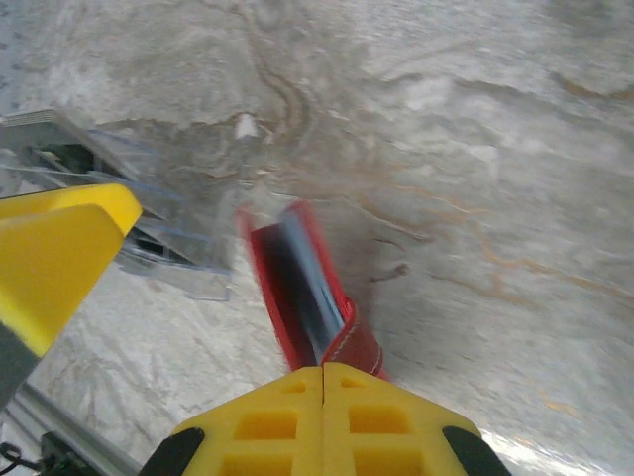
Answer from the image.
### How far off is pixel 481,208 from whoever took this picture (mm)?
Approx. 174 millimetres.

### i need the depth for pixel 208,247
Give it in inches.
Approx. 11.7 inches.

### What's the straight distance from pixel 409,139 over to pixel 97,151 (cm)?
Approx. 16.6 centimetres.

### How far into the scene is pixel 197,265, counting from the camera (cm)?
Approx. 29.6 centimetres.

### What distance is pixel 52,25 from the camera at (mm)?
Approx. 514 millimetres.

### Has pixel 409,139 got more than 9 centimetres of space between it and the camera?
Yes.

